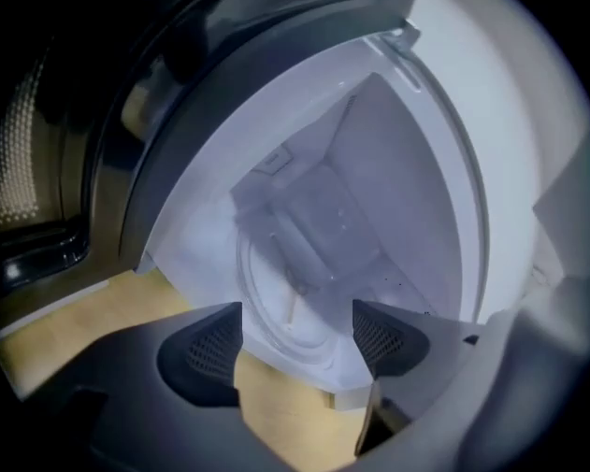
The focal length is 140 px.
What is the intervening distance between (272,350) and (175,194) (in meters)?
0.153

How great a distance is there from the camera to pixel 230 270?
0.140 m

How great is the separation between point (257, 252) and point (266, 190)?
128 millimetres

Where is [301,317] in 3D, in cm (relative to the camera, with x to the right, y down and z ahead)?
(1.0, 12.8, 20.4)

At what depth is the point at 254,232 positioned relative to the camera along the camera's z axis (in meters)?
0.228

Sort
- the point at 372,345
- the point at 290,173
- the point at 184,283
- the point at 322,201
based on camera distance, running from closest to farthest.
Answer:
the point at 372,345
the point at 184,283
the point at 290,173
the point at 322,201

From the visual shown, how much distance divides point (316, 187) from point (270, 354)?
0.307 m

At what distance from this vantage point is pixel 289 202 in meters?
0.331

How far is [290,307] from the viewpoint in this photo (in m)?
0.194

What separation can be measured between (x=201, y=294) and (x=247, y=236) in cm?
11.6

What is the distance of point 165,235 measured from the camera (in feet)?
0.256

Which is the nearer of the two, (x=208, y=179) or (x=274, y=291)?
(x=208, y=179)

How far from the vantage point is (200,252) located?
0.110 m

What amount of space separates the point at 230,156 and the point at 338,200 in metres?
0.279

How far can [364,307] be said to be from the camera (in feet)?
0.242

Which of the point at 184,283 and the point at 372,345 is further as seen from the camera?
the point at 184,283

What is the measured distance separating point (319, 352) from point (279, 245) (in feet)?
0.656

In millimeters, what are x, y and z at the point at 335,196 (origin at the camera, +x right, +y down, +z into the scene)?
(90, -89, 304)

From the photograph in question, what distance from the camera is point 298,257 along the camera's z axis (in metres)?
0.315

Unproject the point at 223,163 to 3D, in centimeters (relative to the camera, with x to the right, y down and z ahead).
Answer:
(-3.6, -3.7, 6.2)

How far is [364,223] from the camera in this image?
301 mm

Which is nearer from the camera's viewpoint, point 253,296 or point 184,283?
point 184,283

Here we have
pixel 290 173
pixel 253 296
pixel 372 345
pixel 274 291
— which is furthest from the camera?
pixel 290 173
